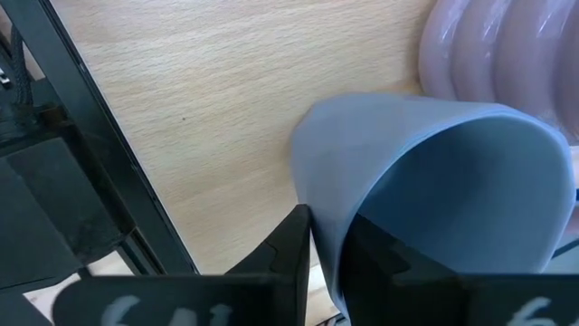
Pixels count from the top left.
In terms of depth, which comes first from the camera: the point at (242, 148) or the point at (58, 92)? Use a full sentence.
Checking the point at (242, 148) against the point at (58, 92), the one with less depth is the point at (58, 92).

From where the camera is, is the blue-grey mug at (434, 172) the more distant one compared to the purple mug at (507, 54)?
Yes

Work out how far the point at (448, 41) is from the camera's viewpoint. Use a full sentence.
From where the picture was taken, the point at (448, 41) is about 15.2 cm away.

